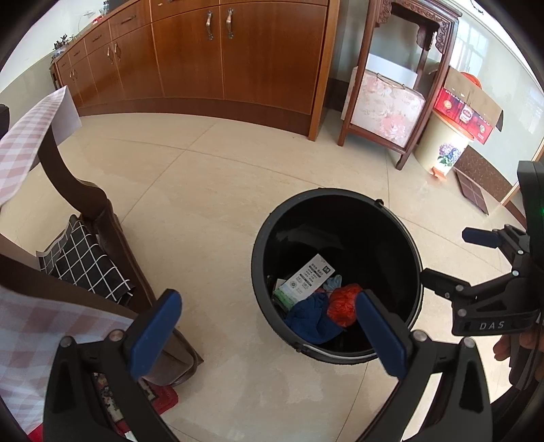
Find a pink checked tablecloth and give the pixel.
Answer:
[31,136]

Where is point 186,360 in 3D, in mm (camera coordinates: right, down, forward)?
(-120, 195, 254)

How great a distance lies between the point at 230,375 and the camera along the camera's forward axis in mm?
356

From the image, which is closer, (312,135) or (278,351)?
(278,351)

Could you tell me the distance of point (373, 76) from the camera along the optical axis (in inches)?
19.88

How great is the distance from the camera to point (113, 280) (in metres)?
0.337

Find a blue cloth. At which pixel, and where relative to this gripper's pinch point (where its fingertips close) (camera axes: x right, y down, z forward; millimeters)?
(311, 320), offset (79, 118, 200)

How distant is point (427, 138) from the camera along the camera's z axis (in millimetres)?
686

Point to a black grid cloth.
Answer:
[85,262]

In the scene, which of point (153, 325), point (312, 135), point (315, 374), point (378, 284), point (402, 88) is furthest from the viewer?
point (312, 135)

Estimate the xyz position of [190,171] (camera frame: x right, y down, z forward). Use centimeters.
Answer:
(-26.1, -20.7, 66.1)

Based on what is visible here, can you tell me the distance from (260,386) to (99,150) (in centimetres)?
123.5

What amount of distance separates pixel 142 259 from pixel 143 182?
1.031ft

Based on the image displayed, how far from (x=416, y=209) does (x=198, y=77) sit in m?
1.040

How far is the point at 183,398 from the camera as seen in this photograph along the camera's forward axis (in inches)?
12.41

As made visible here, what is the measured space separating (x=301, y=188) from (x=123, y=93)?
126.0 centimetres

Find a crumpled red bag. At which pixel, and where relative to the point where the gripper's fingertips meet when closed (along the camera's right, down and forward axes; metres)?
[343,303], offset (0.137, 0.091, 0.203)

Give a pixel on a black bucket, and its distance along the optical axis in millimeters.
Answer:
(262, 238), 252 millimeters

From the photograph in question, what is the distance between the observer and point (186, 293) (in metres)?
0.448

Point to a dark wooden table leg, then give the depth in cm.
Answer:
[99, 211], 43.9 cm

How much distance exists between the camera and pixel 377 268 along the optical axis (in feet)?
1.087

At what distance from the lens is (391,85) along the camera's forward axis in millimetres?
495

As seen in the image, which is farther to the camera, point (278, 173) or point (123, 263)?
point (278, 173)
